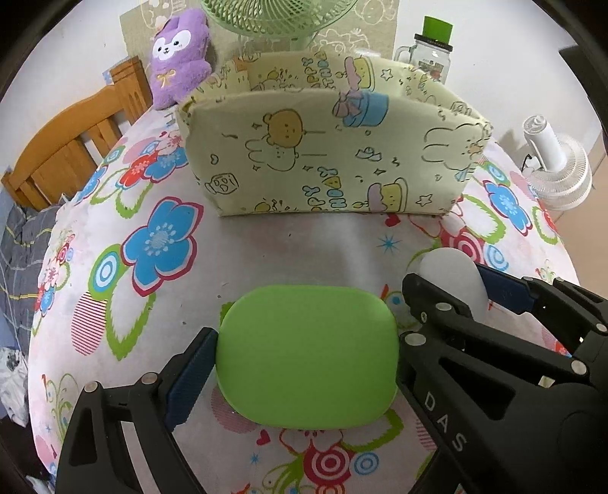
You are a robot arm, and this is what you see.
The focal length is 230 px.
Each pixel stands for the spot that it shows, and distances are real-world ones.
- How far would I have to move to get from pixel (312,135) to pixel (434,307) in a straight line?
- It comes to 4.0 in.
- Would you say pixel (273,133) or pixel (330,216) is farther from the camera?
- Pixel (330,216).
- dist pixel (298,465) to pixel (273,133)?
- Best guess: 7.2 in.
